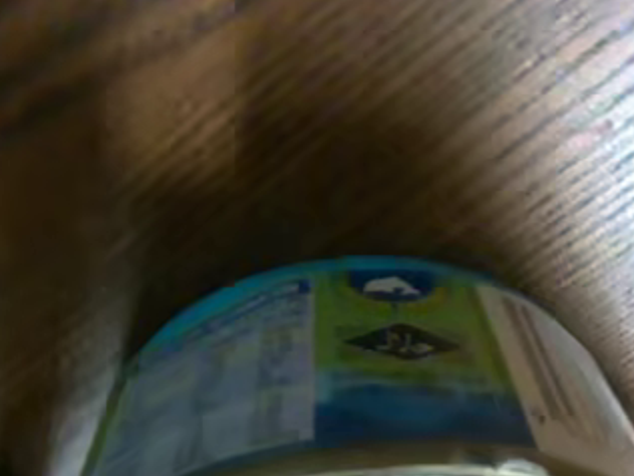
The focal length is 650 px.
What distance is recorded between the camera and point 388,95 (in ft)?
0.234

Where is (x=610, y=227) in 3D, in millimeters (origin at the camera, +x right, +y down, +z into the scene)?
(37, -1, 79)

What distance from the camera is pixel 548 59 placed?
0.228ft

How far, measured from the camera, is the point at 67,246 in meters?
0.080

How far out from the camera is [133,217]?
0.258ft

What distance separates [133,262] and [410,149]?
36mm

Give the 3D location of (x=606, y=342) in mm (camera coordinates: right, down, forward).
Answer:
(40, 14, 87)

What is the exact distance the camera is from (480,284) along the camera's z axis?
7.6 centimetres

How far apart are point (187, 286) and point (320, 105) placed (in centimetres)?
2.9

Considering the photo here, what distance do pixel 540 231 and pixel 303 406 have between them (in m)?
0.040

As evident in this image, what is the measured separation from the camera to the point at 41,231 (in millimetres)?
80

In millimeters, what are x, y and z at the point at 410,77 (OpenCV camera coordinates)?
(10, -17, 71)

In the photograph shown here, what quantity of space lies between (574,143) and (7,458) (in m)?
0.090

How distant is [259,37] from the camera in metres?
0.069

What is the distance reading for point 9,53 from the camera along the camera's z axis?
70 mm

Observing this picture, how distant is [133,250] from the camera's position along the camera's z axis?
81mm
